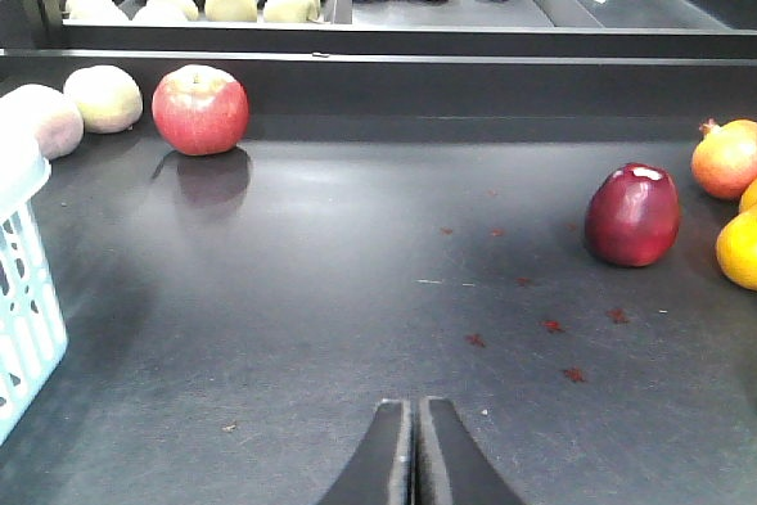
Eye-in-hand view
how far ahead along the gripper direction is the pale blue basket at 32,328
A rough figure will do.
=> 27 cm
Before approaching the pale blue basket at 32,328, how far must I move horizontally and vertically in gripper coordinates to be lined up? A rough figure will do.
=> Left 23 cm and down 10 cm
